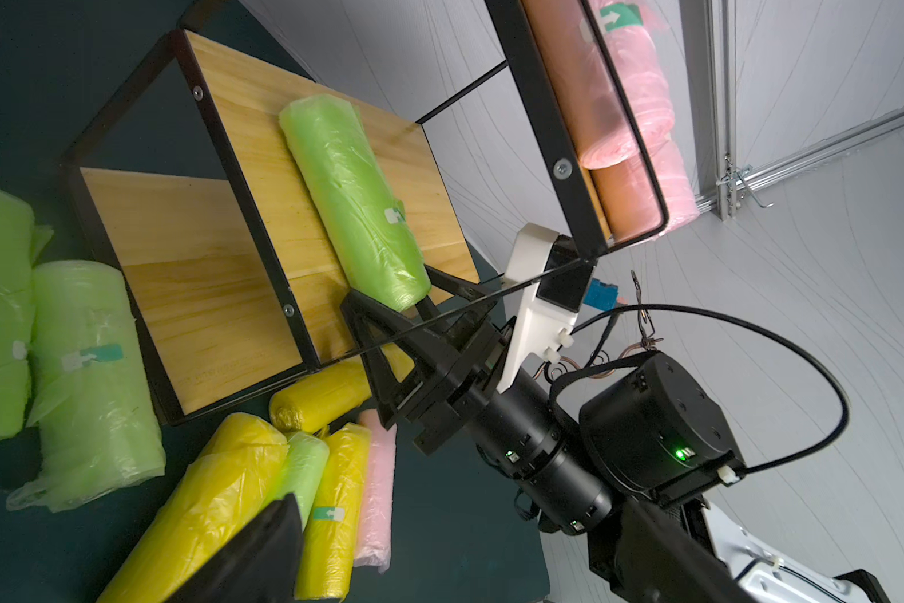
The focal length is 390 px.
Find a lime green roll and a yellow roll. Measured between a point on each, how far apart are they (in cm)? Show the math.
Lime green roll: pixel (360, 209), depth ≈ 26.2 cm
Yellow roll: pixel (337, 507), depth ≈ 35.8 cm
Difference in the image plane ≈ 24.2 cm
Depth difference = 35.8 - 26.2 = 9.6 cm
Distance = sqrt(difference in the image plane^2 + depth difference^2) = sqrt(24.2^2 + 9.6^2) = 26.0 cm
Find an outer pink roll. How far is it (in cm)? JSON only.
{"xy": [375, 524], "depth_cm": 38.8}
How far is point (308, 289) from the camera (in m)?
0.239
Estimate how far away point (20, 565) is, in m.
0.219
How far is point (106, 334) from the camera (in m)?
0.246
